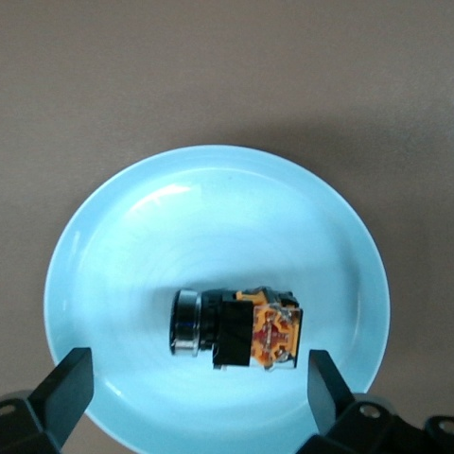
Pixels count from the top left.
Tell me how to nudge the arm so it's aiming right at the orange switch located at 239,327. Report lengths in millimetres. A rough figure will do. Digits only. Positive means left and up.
[-18, +12]

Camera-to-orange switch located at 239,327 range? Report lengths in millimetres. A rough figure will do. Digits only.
184

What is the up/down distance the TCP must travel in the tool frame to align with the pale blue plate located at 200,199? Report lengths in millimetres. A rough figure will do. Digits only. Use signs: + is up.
+76

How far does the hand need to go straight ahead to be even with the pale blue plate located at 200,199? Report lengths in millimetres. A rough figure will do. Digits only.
37

